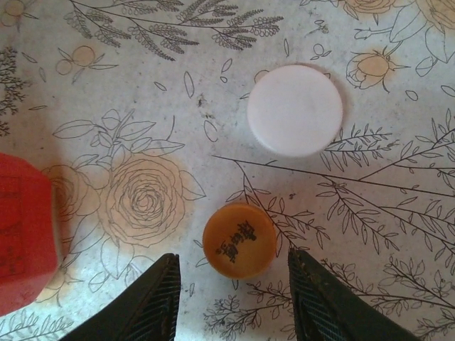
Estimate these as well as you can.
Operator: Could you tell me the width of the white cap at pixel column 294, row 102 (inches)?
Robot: 1.5 inches
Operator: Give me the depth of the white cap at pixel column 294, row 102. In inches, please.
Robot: 4.4 inches
